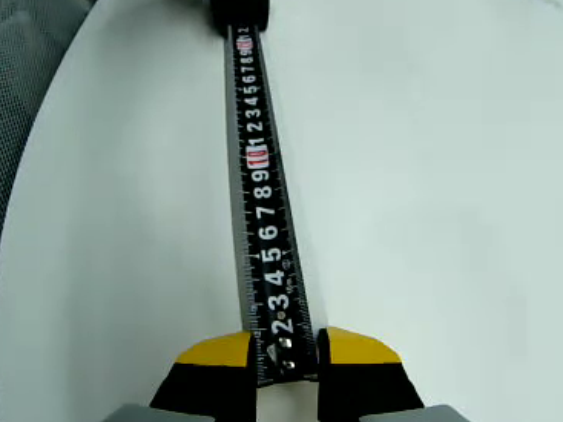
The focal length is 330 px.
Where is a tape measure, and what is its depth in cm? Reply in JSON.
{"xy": [270, 270], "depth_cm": 12.7}
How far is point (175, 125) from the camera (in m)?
0.19
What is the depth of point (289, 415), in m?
0.11
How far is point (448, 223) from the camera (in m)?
0.15
